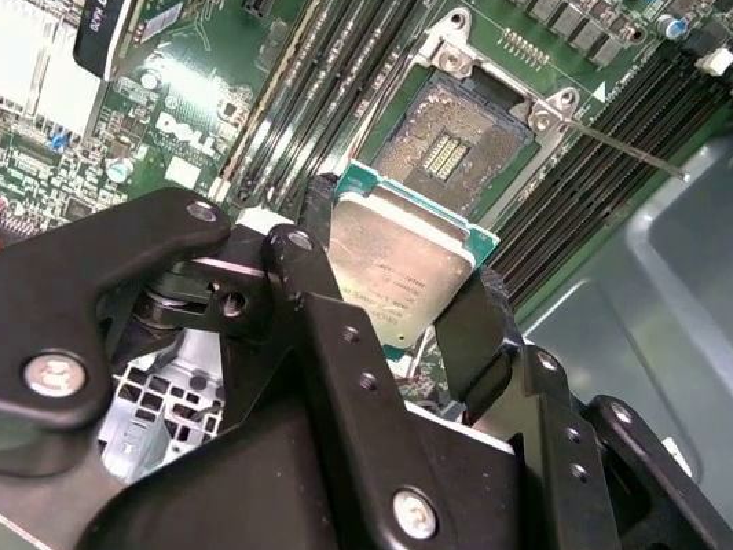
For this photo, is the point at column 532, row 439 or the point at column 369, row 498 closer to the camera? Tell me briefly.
That would be the point at column 369, row 498.
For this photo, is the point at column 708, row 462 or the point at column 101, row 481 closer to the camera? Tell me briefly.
That would be the point at column 101, row 481.
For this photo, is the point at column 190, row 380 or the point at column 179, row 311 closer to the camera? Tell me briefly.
That would be the point at column 179, row 311.
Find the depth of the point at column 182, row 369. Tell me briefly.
The point at column 182, row 369 sits about 33.1 cm away.
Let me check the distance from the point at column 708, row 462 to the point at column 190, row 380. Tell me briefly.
Somewhere around 27.0 cm.
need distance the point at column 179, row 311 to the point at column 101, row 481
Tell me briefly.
Approximately 4.3 cm.
